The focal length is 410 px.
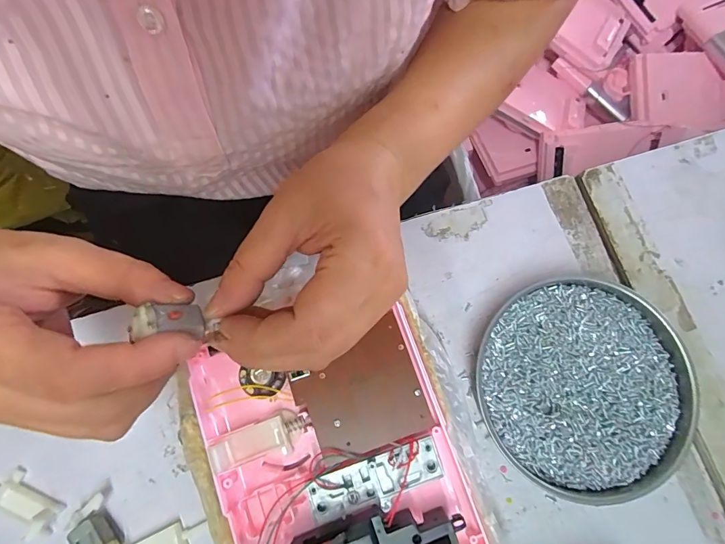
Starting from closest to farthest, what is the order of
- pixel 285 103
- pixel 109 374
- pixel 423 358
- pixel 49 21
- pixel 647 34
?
pixel 109 374 → pixel 49 21 → pixel 285 103 → pixel 423 358 → pixel 647 34

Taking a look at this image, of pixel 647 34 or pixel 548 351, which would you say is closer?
pixel 548 351

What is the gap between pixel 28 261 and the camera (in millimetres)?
170

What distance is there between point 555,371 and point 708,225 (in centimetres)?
16.1

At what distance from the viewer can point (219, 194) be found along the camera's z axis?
295 millimetres

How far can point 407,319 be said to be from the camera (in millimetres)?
253

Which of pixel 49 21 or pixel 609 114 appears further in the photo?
pixel 609 114

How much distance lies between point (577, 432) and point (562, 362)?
0.147ft

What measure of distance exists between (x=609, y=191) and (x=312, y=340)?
263 millimetres

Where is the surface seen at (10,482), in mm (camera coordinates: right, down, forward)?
(-224, 135, 266)

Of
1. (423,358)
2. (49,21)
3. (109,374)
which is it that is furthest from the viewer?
(423,358)

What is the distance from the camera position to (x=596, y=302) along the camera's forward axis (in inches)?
10.79

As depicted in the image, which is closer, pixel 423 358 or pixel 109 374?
pixel 109 374

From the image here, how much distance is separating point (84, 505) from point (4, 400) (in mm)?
157

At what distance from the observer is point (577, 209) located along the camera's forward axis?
0.307 m

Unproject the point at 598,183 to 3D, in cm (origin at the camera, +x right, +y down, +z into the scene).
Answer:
(17.7, -6.7, 30.2)

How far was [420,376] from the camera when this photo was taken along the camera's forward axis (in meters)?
0.248

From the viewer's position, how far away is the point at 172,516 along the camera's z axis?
264mm

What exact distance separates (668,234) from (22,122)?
0.403 metres

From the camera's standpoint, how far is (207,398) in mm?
251

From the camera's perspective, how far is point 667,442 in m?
0.253

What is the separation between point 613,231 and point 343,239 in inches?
9.13

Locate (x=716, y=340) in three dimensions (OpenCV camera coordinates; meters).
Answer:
(0.245, 0.048, 0.276)
